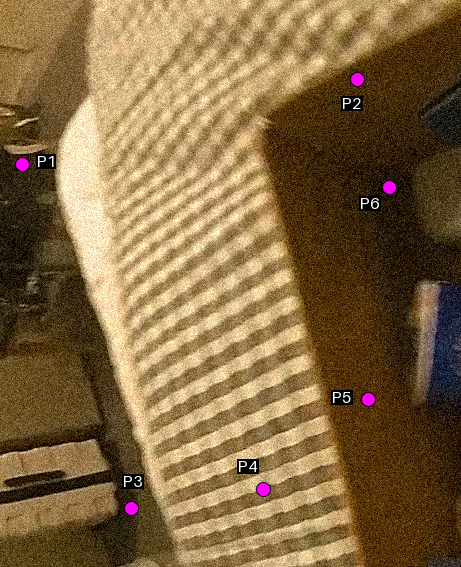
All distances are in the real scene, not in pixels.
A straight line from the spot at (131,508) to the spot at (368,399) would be 1705 millimeters long.
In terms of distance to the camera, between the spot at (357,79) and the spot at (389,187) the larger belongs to the spot at (389,187).
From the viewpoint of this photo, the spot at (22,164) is 1203 millimeters away.
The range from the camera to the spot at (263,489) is 322 millimeters.
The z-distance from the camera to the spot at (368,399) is 198 millimeters.
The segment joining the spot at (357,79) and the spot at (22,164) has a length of 1166 millimeters.
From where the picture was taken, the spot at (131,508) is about 1700 millimeters away.
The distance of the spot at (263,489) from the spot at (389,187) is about 197 millimeters.
